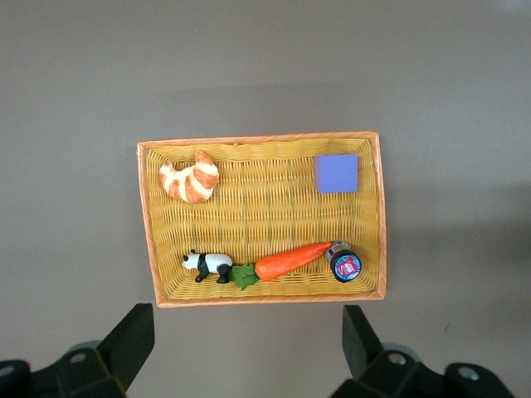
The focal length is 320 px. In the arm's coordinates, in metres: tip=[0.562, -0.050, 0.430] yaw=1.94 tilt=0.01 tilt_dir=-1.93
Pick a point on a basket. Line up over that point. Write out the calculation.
Basket: pixel (264, 211)
Where the gripper would land: (265, 218)
Offset right in the picture ≈ -0.001 m
Offset up in the picture ≈ 0.013 m
Picture right, in the arm's axes = (cos(yaw), sin(yaw)) = (cos(1.94), sin(1.94)) = (-0.361, 0.933)
Picture up, in the arm's axes = (-sin(yaw), cos(yaw)) = (-0.933, -0.361)
Move = offset right × picture right + offset up × picture up = -0.001 × (-0.361, 0.933) + 0.013 × (-0.933, -0.361) = (-0.012, -0.006) m
New position = tip + move = (0.562, -0.050) + (-0.012, -0.006) = (0.550, -0.056) m
Length of the move = √((-0.012)² + (-0.006)²) = 0.013 m
Lined up before moving (within 0.02 m)? 0.013 < 0.02, so yes
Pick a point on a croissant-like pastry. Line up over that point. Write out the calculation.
Croissant-like pastry: pixel (192, 184)
Where the gripper would land: (265, 218)
Offset right in the picture ≈ -0.118 m
Offset up in the picture ≈ 0.065 m
Picture right, in the arm's axes = (cos(yaw), sin(yaw)) = (cos(1.94), sin(1.94)) = (-0.361, 0.933)
Picture up, in the arm's axes = (-sin(yaw), cos(yaw)) = (-0.933, -0.361)
Move = offset right × picture right + offset up × picture up = -0.118 × (-0.361, 0.933) + 0.065 × (-0.933, -0.361) = (-0.018, -0.134) m
New position = tip + move = (0.562, -0.050) + (-0.018, -0.134) = (0.544, -0.184) m
Length of the move = √((-0.018)² + (-0.134)²) = 0.135 m
Lined up before moving (within 0.02 m)? 0.135 ≥ 0.02, so no
